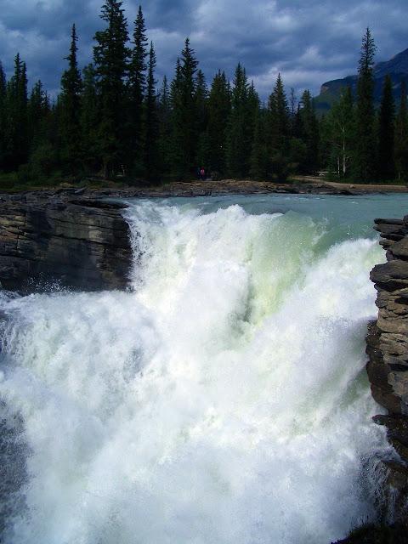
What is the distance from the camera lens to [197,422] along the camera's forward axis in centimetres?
955

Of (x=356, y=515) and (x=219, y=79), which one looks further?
(x=219, y=79)

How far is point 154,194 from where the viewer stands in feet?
104

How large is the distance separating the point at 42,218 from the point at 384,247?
11.0 m

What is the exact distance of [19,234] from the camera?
53.2 ft

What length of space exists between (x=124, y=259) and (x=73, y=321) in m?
3.35

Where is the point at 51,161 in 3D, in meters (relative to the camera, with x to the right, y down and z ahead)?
(-12.59, -9.16, 41.66)

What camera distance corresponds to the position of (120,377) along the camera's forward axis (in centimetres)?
1102

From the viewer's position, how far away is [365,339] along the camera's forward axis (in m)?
8.61

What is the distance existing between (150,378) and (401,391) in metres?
5.40

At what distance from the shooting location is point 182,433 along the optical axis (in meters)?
9.35

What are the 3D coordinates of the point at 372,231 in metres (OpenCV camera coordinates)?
(3.82, -0.92, 11.44)

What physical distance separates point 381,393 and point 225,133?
153ft

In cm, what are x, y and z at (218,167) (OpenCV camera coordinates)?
(149, -1051, 5050)

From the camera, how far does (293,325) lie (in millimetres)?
9758

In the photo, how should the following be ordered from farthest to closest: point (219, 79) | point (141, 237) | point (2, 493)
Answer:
point (219, 79)
point (141, 237)
point (2, 493)

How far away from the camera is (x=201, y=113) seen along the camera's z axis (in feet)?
195

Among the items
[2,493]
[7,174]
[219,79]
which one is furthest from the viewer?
[219,79]

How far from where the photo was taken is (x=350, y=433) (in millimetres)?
8062

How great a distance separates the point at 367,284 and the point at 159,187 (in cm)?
3161

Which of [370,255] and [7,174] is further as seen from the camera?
[7,174]

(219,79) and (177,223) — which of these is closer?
(177,223)

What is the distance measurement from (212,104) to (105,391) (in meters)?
53.7
